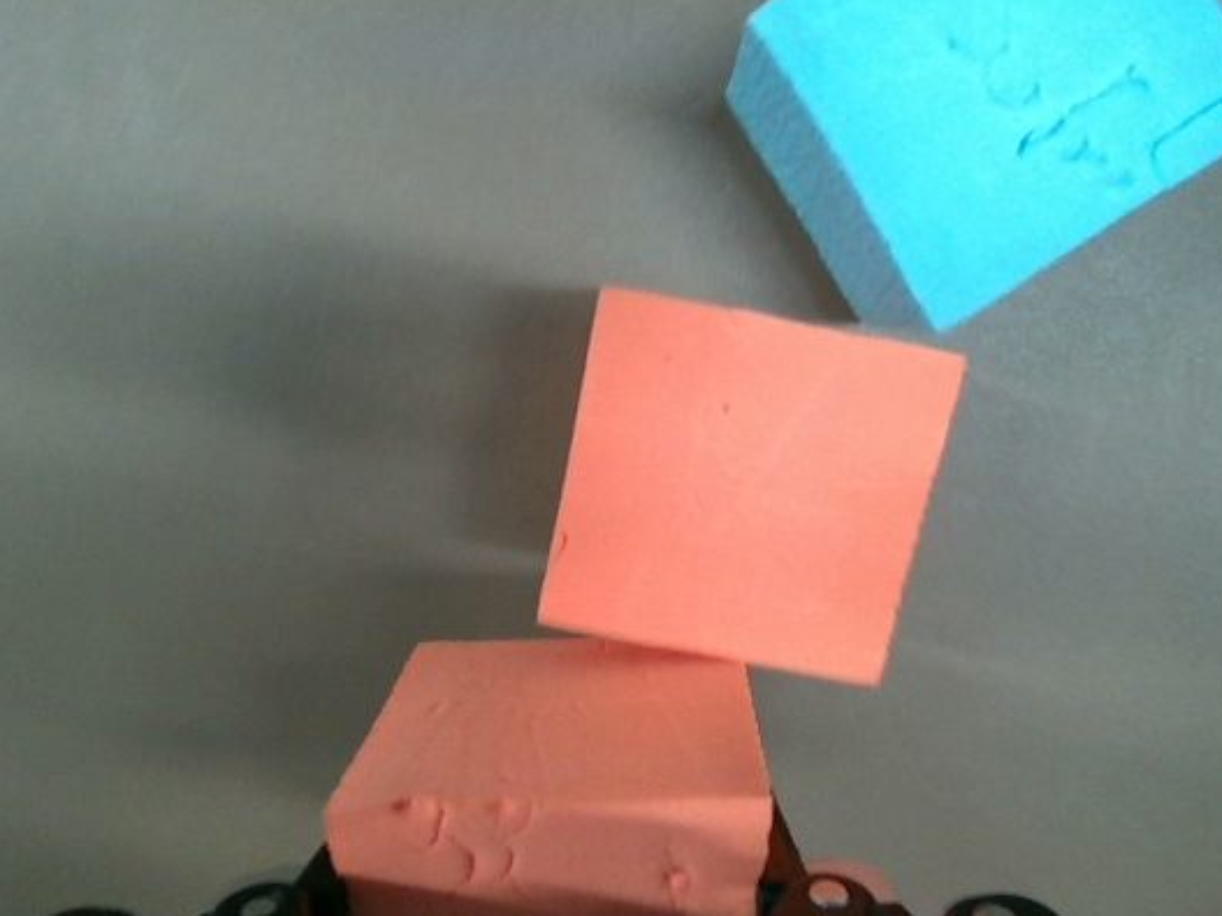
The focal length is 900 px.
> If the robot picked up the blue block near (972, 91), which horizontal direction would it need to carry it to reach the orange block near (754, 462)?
left
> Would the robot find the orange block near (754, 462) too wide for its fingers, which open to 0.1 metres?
no
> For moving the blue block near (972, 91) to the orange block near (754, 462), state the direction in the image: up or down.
down
